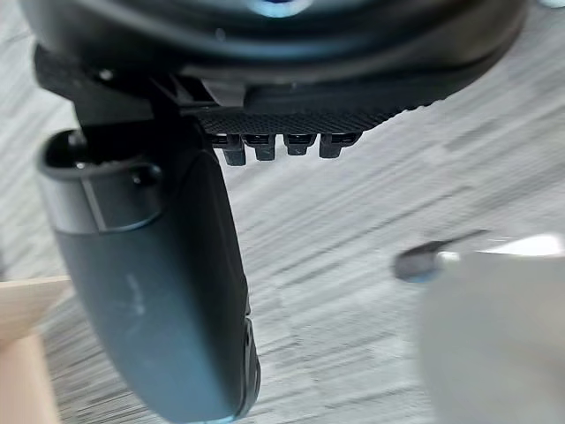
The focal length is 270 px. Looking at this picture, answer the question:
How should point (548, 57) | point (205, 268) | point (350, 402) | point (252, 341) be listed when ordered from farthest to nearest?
point (350, 402)
point (548, 57)
point (252, 341)
point (205, 268)

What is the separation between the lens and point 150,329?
60 millimetres

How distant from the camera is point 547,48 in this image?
1.496 feet

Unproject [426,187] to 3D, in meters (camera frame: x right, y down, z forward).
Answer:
(0.275, -0.053, 0.527)

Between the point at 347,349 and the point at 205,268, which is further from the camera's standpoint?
the point at 347,349

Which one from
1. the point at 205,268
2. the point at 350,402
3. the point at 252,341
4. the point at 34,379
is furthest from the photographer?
the point at 34,379

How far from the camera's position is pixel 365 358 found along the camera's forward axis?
0.573m

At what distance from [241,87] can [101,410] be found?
128.0 centimetres

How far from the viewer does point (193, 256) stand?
0.060 metres

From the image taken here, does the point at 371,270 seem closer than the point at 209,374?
No

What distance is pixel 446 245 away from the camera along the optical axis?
0.515 m

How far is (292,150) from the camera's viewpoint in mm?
139

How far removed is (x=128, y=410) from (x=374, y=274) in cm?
92.0

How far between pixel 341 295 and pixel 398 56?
0.592m

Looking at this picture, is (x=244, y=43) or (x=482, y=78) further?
(x=482, y=78)

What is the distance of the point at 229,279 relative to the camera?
72 mm

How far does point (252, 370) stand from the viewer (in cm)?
9.0

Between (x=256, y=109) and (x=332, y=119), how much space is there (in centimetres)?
2.2

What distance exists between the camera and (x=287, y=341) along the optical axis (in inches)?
25.48

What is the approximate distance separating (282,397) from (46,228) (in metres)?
1.125

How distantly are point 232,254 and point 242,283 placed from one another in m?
0.012

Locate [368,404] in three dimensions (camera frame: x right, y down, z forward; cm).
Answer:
(17.3, 40.4, 56.7)

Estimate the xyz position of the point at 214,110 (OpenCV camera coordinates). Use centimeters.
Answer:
(-1.8, -2.6, 6.7)
